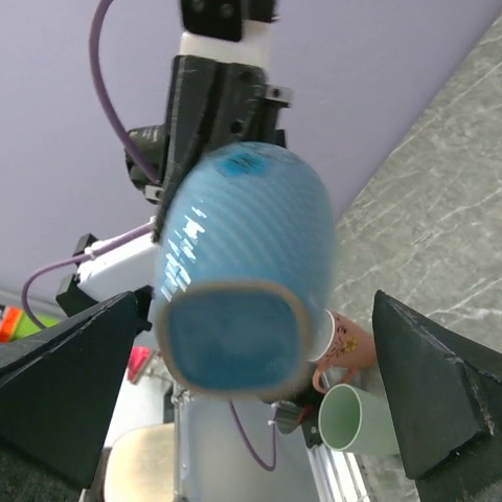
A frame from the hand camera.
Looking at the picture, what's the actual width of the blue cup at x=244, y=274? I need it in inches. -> I'd say 2.4 inches.
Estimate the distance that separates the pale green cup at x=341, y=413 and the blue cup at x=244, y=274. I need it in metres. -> It's about 0.473 metres.
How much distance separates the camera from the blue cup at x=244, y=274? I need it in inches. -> It's 4.8 inches away.
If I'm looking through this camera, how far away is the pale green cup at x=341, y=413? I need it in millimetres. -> Roughly 535 millimetres from the viewpoint.
